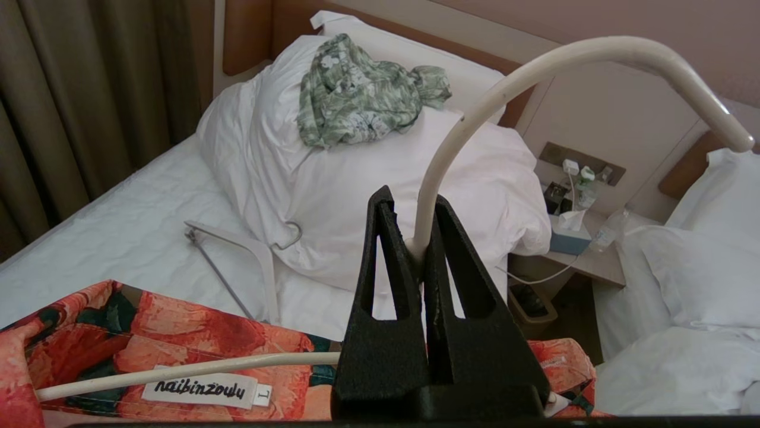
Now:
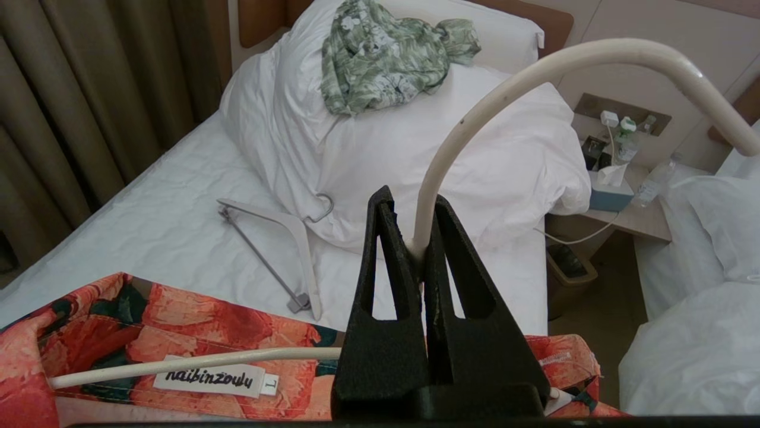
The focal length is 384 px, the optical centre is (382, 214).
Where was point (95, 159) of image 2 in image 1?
[61, 173]
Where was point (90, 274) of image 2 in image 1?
[42, 290]
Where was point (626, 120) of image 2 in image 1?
[585, 169]
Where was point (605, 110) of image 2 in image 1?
[567, 159]
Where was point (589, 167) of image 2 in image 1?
[550, 211]
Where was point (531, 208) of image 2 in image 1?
[493, 247]
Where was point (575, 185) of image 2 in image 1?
[535, 227]
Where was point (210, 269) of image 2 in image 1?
[170, 291]
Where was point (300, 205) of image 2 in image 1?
[268, 232]
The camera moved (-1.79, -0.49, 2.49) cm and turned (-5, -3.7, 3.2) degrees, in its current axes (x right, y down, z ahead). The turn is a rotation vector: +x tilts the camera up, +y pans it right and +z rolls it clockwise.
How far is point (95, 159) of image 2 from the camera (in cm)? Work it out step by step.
Match in image 1: (61, 173)
Lens distortion: small
Corrected for the turn = (61, 173) rotated by (5, 3.7, -3.2) degrees = (95, 158)
Disparity in y = 158 - 159 = -1 px, too small to triangulate
Depth ≈ 147.4 cm
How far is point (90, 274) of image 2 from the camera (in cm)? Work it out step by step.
Match in image 1: (42, 290)
Lens distortion: small
Corrected for the turn = (42, 290) rotated by (5, 3.7, -3.2) degrees = (92, 270)
Disparity in y = 270 - 274 = -4 px, too small to triangulate
Depth ≈ 85.8 cm
